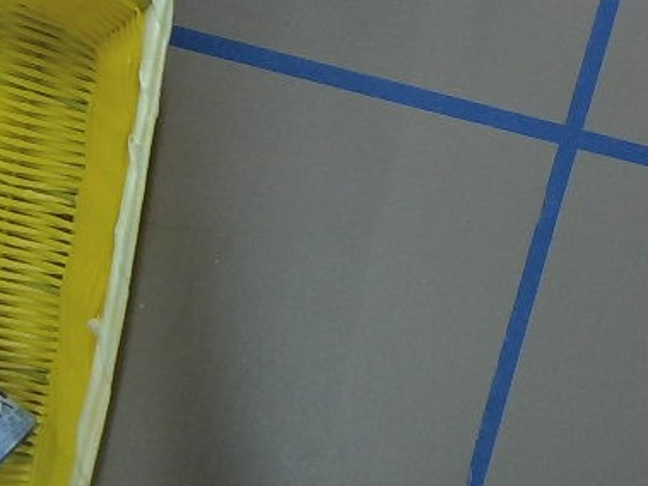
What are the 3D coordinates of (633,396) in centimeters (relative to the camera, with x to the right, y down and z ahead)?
(16.6, 8.2, 42.6)

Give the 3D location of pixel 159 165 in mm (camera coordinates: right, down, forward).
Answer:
(-81, -39, 390)

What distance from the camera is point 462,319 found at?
1.356 feet

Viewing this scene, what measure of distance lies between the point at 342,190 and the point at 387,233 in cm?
3.2

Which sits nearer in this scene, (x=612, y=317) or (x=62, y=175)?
(x=62, y=175)

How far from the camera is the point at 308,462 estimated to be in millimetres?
422

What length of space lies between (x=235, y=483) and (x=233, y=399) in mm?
45

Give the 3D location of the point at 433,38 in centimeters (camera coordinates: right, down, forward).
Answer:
(5.5, -10.2, 38.6)

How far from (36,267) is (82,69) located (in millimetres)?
98

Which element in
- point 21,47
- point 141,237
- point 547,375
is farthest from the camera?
point 547,375

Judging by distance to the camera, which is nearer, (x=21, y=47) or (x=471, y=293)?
(x=21, y=47)

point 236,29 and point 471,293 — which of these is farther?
point 471,293

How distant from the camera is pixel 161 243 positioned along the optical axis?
0.40 m

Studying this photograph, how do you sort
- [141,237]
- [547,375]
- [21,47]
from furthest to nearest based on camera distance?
1. [547,375]
2. [141,237]
3. [21,47]

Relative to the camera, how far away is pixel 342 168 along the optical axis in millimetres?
395

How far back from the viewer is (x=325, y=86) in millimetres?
388

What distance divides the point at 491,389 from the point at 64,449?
21.2 cm

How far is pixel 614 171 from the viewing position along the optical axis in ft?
1.32

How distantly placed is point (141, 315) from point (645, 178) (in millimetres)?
268

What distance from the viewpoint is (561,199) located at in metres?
0.41

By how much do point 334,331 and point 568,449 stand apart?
14.3cm

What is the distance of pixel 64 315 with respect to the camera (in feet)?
1.25

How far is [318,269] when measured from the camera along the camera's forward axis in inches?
15.90
